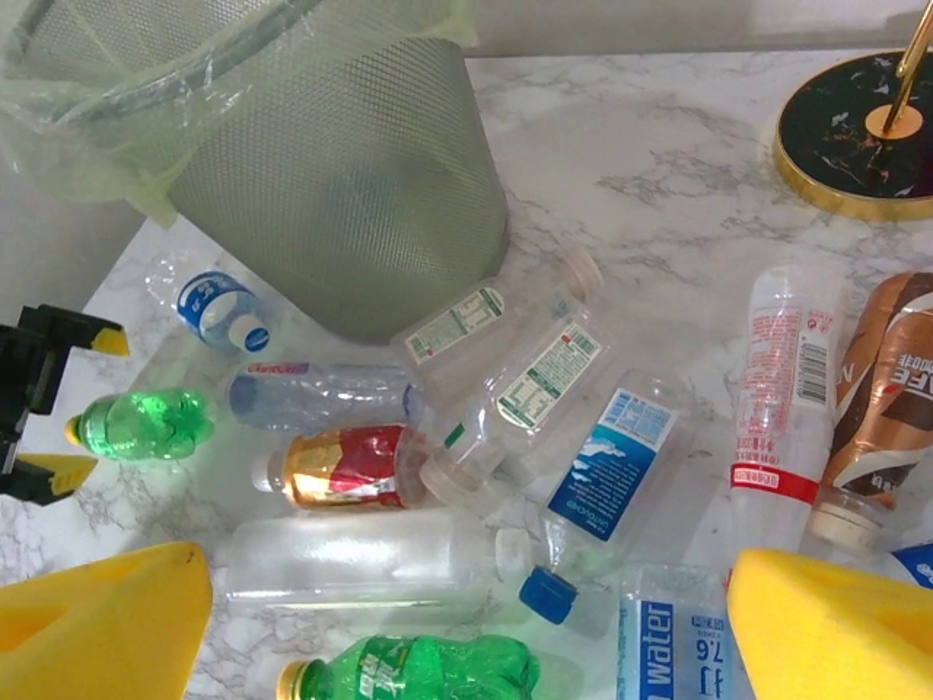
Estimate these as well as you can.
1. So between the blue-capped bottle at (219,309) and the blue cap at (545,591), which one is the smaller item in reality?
the blue cap
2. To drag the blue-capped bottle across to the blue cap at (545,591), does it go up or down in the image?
down
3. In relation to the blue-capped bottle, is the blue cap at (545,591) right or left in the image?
right
